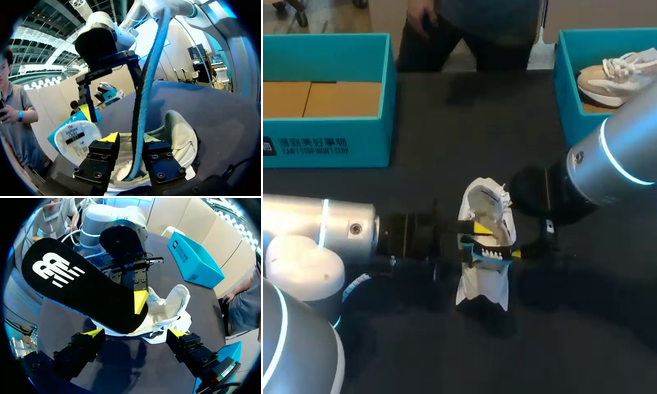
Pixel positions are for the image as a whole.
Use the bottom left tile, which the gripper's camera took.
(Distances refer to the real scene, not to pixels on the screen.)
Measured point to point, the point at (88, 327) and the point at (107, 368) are 13.2 centimeters apart.
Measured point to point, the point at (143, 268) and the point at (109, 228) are 8.9 centimeters apart.
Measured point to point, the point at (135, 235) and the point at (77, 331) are 27.4 centimeters apart.
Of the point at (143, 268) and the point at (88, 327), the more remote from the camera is the point at (88, 327).
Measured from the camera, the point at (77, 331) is 19.7 centimeters away.
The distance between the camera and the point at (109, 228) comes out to 9.0 centimeters.
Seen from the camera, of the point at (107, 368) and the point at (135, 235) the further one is the point at (107, 368).
